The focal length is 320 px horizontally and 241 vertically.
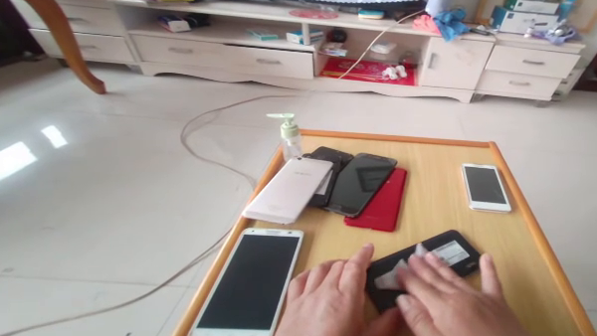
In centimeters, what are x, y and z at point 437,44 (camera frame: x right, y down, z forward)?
(65.1, -78.8, 133.0)

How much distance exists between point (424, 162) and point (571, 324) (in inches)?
13.65

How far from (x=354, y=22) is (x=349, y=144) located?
124.9 cm

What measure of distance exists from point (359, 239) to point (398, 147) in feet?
0.860

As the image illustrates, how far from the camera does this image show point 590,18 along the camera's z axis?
1323 millimetres

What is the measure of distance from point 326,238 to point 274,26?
174.1 cm

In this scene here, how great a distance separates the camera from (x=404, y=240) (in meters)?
0.441

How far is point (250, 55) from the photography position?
168.3cm

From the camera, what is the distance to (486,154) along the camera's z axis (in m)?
0.565

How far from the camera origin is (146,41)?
1.900 m

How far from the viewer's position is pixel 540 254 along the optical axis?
0.389 metres

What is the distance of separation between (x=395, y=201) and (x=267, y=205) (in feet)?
0.616

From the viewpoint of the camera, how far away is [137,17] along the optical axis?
177.5 cm

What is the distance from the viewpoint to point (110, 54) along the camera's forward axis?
2.050m

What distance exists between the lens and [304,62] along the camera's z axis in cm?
164.1

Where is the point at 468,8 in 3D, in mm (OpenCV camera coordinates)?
(946, -1218, 1485)

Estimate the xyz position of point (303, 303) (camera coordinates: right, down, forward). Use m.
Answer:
(0.011, 0.174, 0.360)
